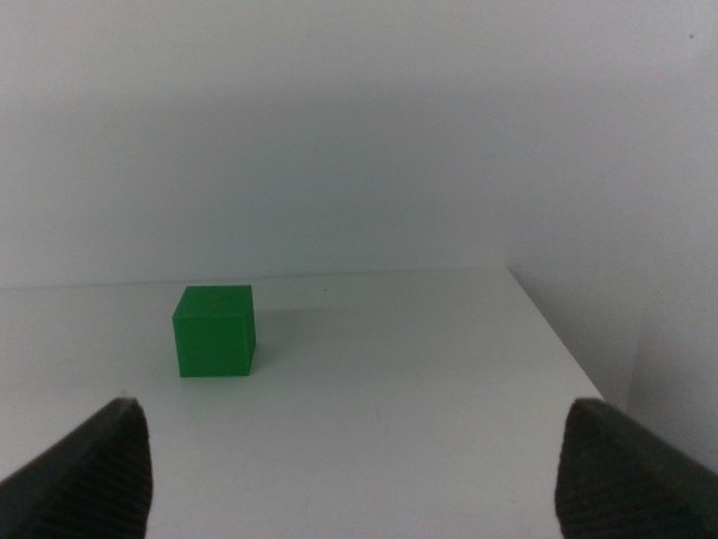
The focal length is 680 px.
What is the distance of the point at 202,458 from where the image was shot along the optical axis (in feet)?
1.33

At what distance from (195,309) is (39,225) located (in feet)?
0.81

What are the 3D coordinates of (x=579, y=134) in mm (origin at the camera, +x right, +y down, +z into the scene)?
(204, -126, 644)

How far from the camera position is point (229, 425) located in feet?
1.43

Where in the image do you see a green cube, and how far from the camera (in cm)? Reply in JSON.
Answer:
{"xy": [214, 330], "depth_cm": 47.4}

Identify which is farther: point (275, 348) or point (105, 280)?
point (105, 280)

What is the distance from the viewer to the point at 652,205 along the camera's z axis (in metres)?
0.68

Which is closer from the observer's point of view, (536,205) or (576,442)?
(576,442)

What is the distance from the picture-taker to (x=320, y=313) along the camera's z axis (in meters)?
0.59

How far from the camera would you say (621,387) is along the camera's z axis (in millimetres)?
772

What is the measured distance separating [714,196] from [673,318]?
12.6 cm

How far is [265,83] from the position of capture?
0.59 metres

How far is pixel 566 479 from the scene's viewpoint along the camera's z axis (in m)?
0.12

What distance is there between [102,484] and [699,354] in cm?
63.5

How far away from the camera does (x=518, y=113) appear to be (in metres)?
0.63

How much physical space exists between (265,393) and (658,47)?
0.46m

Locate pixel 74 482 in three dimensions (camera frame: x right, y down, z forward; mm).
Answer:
(-36, 27, 84)
